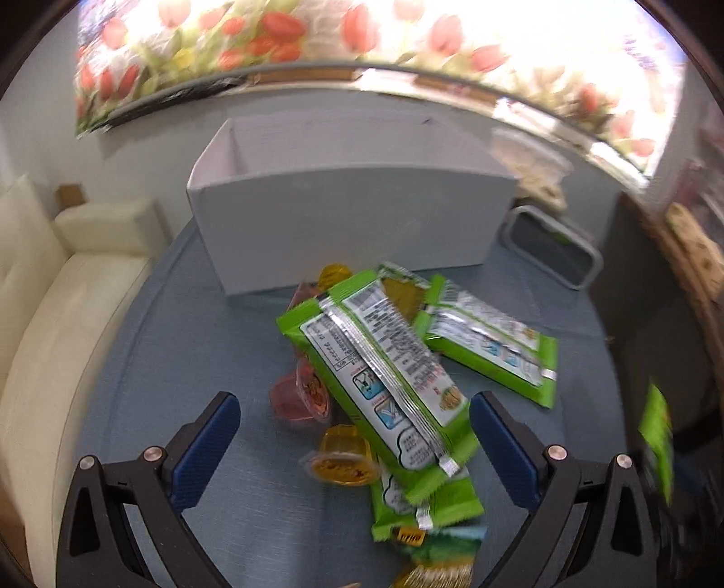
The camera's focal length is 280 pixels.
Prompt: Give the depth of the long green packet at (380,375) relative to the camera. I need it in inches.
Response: 6 inches

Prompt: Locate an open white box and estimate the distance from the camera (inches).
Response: (348,217), 8 inches

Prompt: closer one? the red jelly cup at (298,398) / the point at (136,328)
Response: the red jelly cup at (298,398)

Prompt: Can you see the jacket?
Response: no

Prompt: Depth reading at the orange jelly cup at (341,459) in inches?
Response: 6 inches

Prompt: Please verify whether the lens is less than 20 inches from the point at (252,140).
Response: yes

